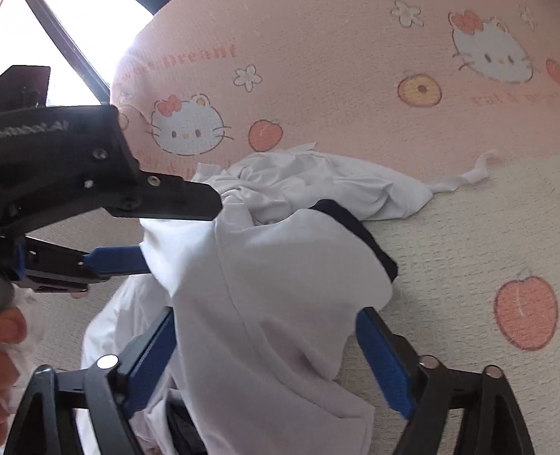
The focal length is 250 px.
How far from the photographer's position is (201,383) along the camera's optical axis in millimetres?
95

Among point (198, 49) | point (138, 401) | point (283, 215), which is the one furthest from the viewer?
point (198, 49)

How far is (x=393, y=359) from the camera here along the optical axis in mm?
74

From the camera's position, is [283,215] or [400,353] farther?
[283,215]

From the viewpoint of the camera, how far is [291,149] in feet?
1.303

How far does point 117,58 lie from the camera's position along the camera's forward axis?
1.452ft

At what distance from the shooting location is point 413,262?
182 millimetres

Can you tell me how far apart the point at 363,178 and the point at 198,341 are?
20.2cm

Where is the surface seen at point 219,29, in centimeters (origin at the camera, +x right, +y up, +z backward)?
(-11.3, 38.7, -37.8)

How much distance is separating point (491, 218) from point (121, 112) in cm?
59.5

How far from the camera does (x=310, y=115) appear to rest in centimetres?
39.3

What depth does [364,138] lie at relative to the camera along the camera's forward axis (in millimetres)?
323

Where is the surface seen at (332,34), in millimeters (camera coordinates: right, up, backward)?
(88, 317, -328)

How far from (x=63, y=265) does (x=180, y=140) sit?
427 millimetres

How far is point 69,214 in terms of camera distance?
73 mm

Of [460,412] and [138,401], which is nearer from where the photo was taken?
[138,401]

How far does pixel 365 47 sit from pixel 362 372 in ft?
1.390
